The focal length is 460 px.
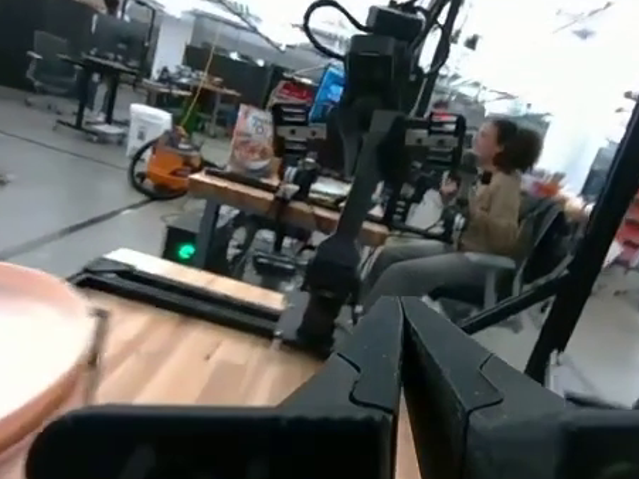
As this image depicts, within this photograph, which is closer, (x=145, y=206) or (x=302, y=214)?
(x=302, y=214)

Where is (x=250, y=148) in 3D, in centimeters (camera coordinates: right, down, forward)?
(-30.1, -40.5, 206.6)

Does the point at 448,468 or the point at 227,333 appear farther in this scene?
the point at 227,333

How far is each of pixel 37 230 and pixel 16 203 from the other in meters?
0.523

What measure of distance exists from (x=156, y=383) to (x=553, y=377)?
0.570 m

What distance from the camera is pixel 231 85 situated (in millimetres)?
5217

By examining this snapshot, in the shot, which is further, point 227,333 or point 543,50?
point 543,50

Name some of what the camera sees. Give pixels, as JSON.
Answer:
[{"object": "person", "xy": [495, 192]}]

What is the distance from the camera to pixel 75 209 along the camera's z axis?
367.3 centimetres

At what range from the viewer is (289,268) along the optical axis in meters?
2.800

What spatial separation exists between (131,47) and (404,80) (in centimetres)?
577.7

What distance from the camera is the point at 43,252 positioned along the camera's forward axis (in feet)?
9.470

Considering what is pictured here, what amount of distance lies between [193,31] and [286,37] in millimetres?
1054

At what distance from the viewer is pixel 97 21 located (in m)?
5.407

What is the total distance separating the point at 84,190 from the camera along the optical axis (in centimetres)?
411.2

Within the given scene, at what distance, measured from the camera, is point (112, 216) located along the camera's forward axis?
3.766 meters

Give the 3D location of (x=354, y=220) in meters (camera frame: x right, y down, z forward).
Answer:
(0.056, -0.030, 0.710)

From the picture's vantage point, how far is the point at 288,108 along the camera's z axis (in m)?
0.445
